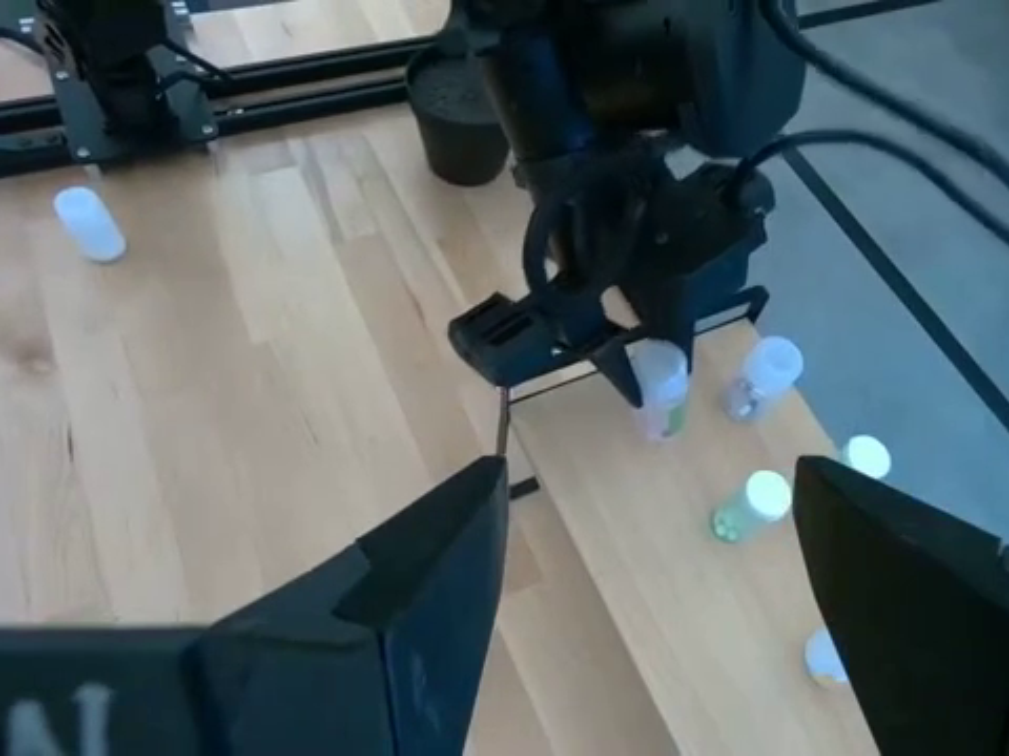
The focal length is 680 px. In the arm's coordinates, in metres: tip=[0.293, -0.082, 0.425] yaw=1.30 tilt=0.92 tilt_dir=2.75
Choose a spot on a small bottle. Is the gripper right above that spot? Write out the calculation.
Small bottle: at (755, 507)
Spot straight below the gripper: (492, 719)
Gap right in the image: about 0.124 m
Gap up in the image: about 0.089 m
Image right, in the arm's axes = (cos(yaw), sin(yaw)) = (cos(1.30), sin(1.30)) = (0.267, 0.964)
Image up, in the arm's axes = (-sin(yaw), cos(yaw)) = (-0.964, 0.267)
Move = gap right * image right + gap up * image up = 0.124 * (0.267, 0.964) + 0.089 * (-0.964, 0.267) = (-0.053, 0.143) m
Target = tip + move = (0.293, -0.082) + (-0.053, 0.143) = (0.240, 0.061) m
Length of the move = sqrt((-0.053)^2 + 0.143^2) = 0.153 m
Lined up (within 0.02 m)? 0.153 >= 0.02, so no
